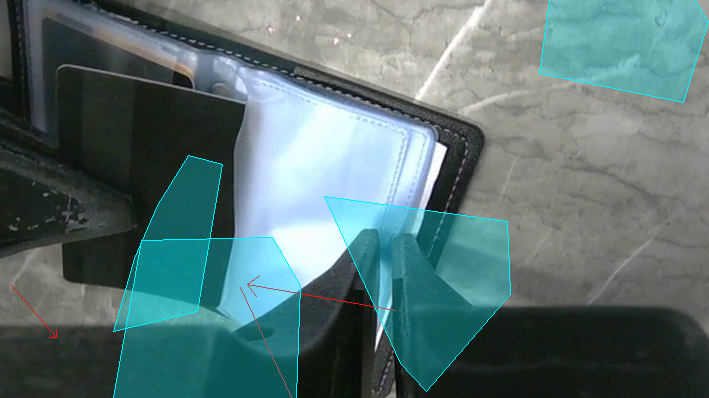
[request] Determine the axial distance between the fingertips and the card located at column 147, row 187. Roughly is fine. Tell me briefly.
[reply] I'd say 17 mm.
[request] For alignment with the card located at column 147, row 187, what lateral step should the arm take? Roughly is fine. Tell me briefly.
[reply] That's 80 mm left.
